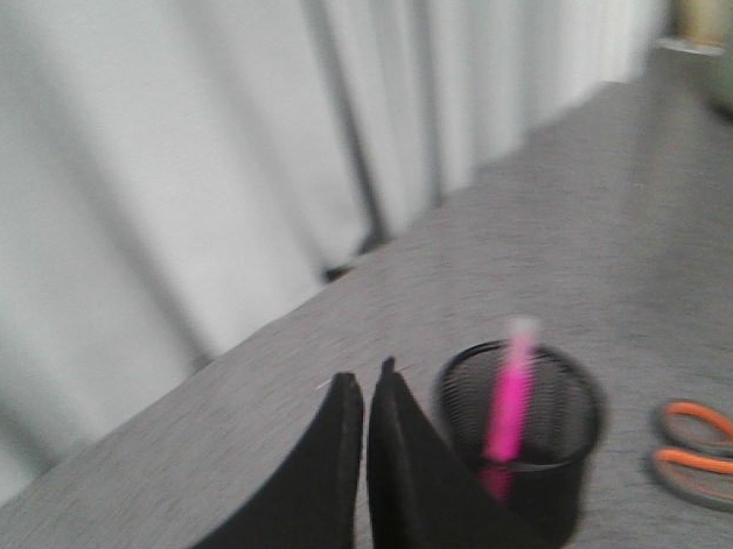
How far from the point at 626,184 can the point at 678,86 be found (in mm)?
292

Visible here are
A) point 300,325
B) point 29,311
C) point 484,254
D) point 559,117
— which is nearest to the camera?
point 29,311

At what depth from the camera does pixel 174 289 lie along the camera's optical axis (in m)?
0.455

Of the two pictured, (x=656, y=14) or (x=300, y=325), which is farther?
(x=656, y=14)

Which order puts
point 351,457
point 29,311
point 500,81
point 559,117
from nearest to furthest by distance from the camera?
point 351,457, point 29,311, point 500,81, point 559,117

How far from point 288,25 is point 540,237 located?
0.317 meters

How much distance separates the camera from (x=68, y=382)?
1.351 ft

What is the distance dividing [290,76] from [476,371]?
28.1 cm

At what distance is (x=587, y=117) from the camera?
77.5 centimetres

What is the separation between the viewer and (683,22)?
2.997ft

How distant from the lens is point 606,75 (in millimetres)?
819

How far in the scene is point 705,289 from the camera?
1.639ft

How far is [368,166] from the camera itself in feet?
1.894

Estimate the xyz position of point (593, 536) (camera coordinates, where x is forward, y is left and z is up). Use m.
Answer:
(0.351, -0.134, -0.155)

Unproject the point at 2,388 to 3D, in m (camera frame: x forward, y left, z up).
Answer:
(0.399, 0.247, -0.077)

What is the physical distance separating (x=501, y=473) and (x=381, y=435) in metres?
0.224

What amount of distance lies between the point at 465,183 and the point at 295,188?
0.260 m

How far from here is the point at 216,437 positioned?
0.437m

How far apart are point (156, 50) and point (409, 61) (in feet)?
0.885

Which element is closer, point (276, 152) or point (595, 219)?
point (276, 152)

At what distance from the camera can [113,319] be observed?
415 mm

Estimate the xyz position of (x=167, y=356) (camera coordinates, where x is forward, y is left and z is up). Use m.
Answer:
(0.466, 0.159, -0.065)

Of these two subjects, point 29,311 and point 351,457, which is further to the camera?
point 29,311
